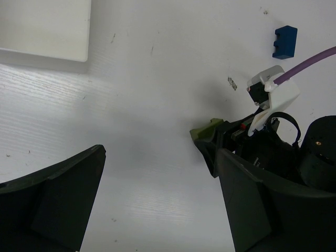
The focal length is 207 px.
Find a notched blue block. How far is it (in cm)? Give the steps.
Location: (284, 42)
Edges: (282, 59), (286, 26)
Apparent size = √((286 − 282)² + (59 − 26)²) = 33 px
Physical size ≈ 6.6 cm
Depth = focal length × physical size ÷ apparent size = 207 × 6.6 ÷ 33 = 41.4 cm
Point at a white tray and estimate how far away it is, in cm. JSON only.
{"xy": [44, 31], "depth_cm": 28.4}
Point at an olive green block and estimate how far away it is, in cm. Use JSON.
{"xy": [206, 131], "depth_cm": 37.2}
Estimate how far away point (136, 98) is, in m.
0.344
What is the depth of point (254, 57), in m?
0.426
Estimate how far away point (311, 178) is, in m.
0.200
